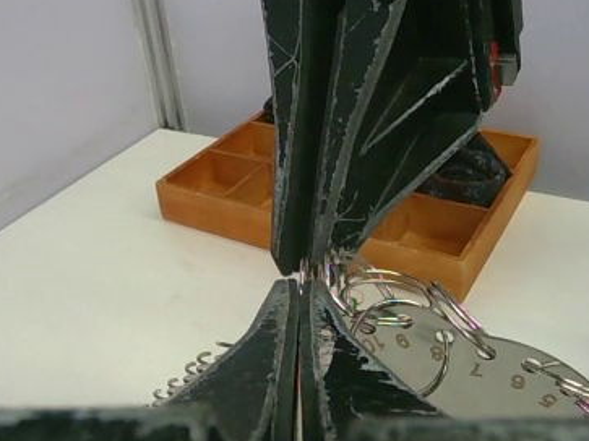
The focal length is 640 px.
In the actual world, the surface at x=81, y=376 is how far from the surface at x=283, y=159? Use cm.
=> 40.9 cm.
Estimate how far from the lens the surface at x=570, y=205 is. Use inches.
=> 26.8 in.
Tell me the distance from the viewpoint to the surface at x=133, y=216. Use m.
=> 0.733 m.
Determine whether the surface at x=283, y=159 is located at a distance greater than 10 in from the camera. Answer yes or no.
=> No.
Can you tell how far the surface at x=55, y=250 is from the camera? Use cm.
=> 68.5 cm.
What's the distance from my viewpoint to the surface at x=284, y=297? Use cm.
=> 13.1 cm.
